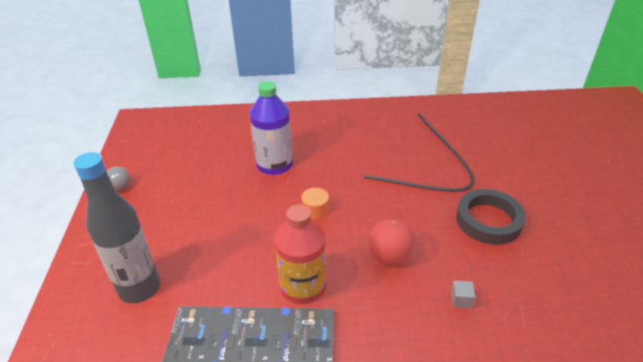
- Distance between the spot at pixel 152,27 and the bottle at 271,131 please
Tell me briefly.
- Around 167.0cm.
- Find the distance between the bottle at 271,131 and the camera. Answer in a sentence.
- I'd estimate 85.0cm.
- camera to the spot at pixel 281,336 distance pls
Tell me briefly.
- Approximately 64.5cm.
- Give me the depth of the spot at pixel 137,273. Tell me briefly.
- Somewhere near 67.1cm.
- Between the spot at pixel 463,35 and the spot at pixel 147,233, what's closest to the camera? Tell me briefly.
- Closer: the spot at pixel 147,233
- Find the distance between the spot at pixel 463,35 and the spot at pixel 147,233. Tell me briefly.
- ~155.4cm
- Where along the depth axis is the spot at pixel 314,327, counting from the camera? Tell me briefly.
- About 65.5cm.
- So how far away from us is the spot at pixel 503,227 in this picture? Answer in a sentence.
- The camera is 76.9cm from the spot at pixel 503,227.
